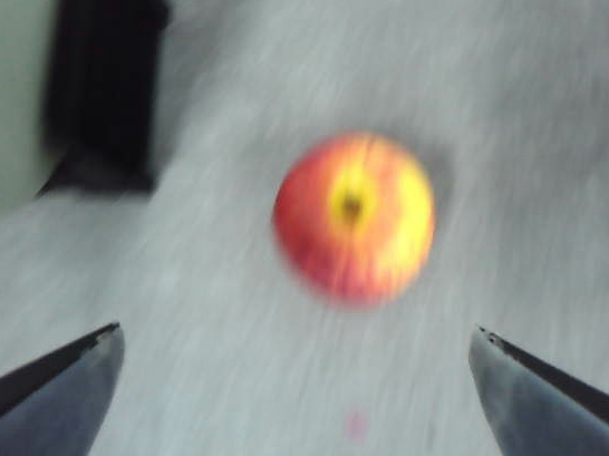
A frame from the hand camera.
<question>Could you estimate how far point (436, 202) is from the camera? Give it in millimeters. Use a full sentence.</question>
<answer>In camera coordinates, point (436, 202) has a depth of 267 mm.</answer>
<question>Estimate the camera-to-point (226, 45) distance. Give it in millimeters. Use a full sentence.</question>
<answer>The depth of point (226, 45) is 304 mm.</answer>
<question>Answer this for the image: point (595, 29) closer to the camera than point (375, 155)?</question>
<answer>Nope.</answer>
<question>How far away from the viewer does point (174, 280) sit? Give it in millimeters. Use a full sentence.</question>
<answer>The distance between the lens and point (174, 280) is 279 mm.</answer>
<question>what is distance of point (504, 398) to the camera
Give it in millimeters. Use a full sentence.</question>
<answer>From the viewpoint of this photo, point (504, 398) is 114 mm away.</answer>
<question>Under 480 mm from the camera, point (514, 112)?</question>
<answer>Yep.</answer>
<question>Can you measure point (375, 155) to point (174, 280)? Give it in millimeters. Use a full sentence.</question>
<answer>The real-world distance between point (375, 155) and point (174, 280) is approximately 135 mm.</answer>
